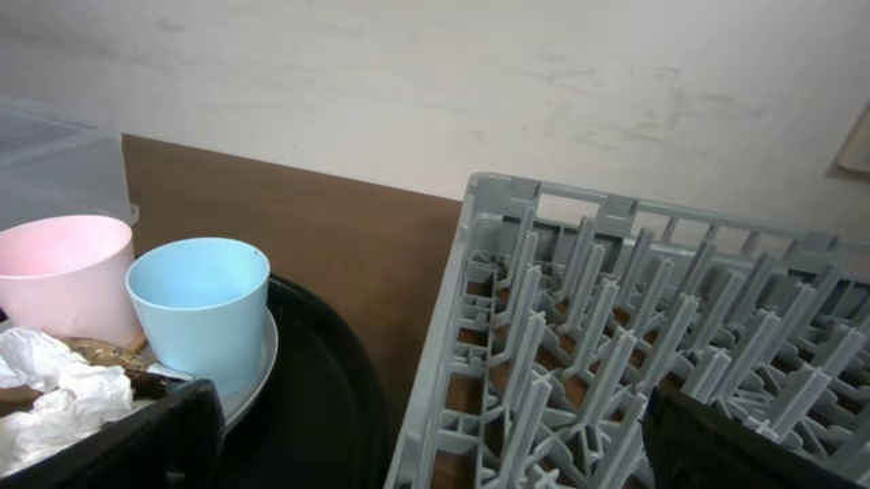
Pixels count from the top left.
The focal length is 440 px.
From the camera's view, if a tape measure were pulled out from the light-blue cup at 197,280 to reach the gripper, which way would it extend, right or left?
right

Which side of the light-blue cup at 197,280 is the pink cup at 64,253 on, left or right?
left

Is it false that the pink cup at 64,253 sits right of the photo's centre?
yes

